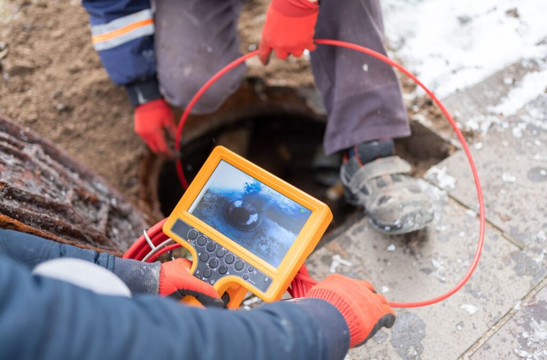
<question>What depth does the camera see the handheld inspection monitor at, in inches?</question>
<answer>About 38.7 inches.</answer>
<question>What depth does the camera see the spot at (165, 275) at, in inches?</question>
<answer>About 36.9 inches.</answer>
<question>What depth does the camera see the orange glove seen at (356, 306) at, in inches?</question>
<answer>About 34.7 inches.</answer>
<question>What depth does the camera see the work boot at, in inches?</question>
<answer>About 46.5 inches.</answer>
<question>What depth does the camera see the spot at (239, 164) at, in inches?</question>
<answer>About 39.6 inches.</answer>
